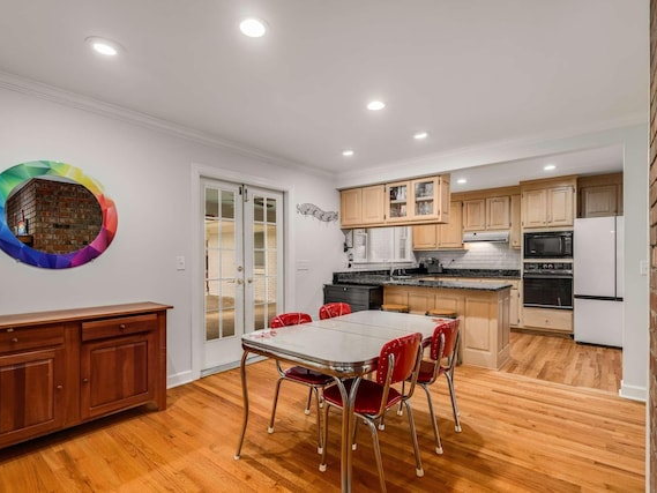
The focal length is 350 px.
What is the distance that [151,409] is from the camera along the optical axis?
2.91 metres

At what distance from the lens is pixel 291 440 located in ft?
7.92

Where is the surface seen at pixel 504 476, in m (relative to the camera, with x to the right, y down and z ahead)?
(1.01, 1.33, 2.01)

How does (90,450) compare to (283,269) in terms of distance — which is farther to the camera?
(283,269)

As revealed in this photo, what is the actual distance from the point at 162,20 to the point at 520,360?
4.70 metres

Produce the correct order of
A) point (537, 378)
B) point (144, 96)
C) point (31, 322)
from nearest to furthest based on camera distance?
point (31, 322) < point (144, 96) < point (537, 378)

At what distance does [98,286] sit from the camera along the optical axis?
2.91m

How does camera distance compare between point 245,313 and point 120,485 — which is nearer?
point 120,485

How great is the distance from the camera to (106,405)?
8.46 feet

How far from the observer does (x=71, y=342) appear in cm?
243

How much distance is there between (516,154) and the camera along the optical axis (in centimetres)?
370

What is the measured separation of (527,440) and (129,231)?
138 inches

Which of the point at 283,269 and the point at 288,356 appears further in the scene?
the point at 283,269

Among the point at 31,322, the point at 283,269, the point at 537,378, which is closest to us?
the point at 31,322

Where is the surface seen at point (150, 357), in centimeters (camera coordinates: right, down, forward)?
(-142, 88, 282)

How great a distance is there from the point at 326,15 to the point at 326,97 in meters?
0.95

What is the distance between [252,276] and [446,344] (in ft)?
8.42

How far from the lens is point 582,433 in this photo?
98.0 inches

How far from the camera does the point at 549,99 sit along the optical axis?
2.77 meters

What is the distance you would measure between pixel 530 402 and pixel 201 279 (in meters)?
3.28

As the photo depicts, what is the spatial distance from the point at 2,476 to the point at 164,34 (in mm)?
2691

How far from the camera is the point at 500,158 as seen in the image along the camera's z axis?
381 centimetres

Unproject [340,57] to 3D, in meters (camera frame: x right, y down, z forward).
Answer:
(0.07, -1.20, 2.21)
